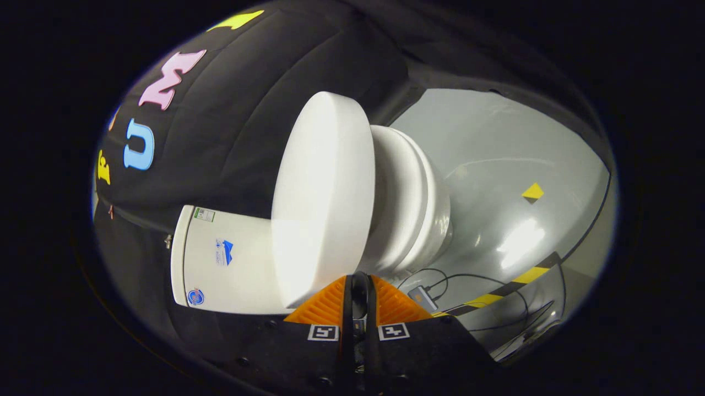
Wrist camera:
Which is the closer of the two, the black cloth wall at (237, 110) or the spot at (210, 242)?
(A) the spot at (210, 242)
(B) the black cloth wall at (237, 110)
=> A
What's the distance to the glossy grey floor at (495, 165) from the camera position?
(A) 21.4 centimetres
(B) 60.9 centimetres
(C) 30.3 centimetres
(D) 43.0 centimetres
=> D
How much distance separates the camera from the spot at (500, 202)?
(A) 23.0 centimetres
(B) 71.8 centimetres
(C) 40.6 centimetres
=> C
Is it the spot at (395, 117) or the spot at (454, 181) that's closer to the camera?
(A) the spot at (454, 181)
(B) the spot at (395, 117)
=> A
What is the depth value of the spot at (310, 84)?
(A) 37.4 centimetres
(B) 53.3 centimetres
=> B
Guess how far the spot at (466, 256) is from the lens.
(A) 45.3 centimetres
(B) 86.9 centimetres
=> A
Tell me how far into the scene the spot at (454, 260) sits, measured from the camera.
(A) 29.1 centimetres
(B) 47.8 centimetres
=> B
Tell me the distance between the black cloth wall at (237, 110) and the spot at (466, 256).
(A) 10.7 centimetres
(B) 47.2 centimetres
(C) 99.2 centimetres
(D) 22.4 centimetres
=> C
